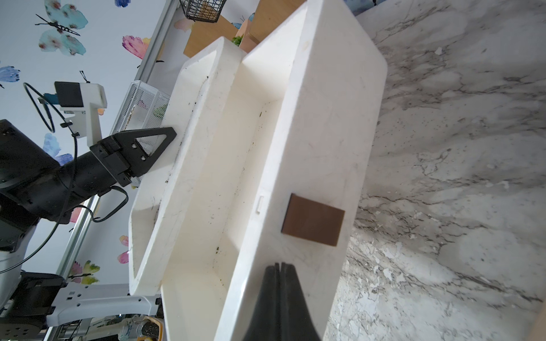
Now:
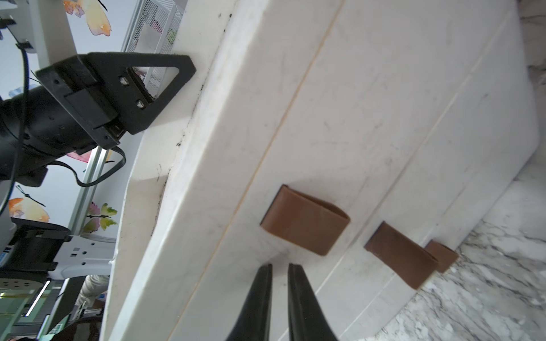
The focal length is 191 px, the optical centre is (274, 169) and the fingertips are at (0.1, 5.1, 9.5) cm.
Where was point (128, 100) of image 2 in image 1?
[136, 156]
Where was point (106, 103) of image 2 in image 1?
[124, 159]
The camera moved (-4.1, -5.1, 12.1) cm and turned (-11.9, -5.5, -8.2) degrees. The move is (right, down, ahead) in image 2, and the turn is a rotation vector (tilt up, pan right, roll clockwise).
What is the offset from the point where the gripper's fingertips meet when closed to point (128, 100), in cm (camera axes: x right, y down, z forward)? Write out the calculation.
Same point in image 1: (136, 156)
Lens distortion: small
Corrected for the turn = (136, 156) rotated by (11.9, 5.5, 8.2) degrees = (163, 99)
Disparity in x = 163 − 128 = 35 px
Pixels from centre = 163 − 274 = -111 px
Depth = (focal length × move right − pixels from centre × move ahead) / disparity = (191 × (-4.1) − (-111) × 12.1) / 35 = (-783.1 − (-1343.1)) / 35 = 560 / 35 = 16.0 cm
Right of the camera ≈ -12.3 cm
Down from the camera ≈ -5.4 cm
From the fingertips = (right, down, depth) − fingertips = (-12.3, -5.4, 16.0) − (0.1, 5.1, 9.5) = (-12.4, -10.5, 6.5) cm
Between the fingers? no
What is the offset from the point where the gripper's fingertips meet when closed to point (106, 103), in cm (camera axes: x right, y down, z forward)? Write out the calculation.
Same point in image 1: (124, 159)
Lens distortion: small
Corrected for the turn = (124, 159) rotated by (11.9, 5.5, 8.2) degrees = (152, 101)
Disparity in x = 152 − 106 = 46 px
Pixels from centre = 152 − 274 = -122 px
Depth = (focal length × move right − pixels from centre × move ahead) / disparity = (191 × (-4.1) − (-122) × 12.1) / 46 = (-783.1 − (-1476.2)) / 46 = 693.1 / 46 = 15.1 cm
Right of the camera ≈ -13.3 cm
Down from the camera ≈ -4.9 cm
From the fingertips = (right, down, depth) − fingertips = (-13.3, -4.9, 15.1) − (0.1, 5.1, 9.5) = (-13.4, -10.0, 5.6) cm
Between the fingers? no
